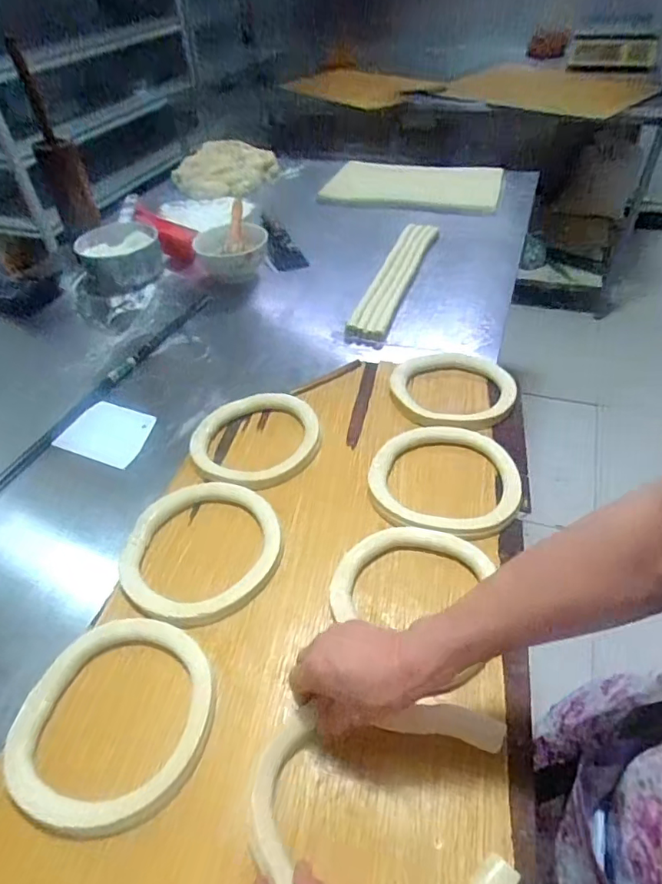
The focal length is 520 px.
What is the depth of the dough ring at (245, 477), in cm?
71.8
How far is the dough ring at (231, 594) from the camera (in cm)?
61.3
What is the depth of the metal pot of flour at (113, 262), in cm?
109.3
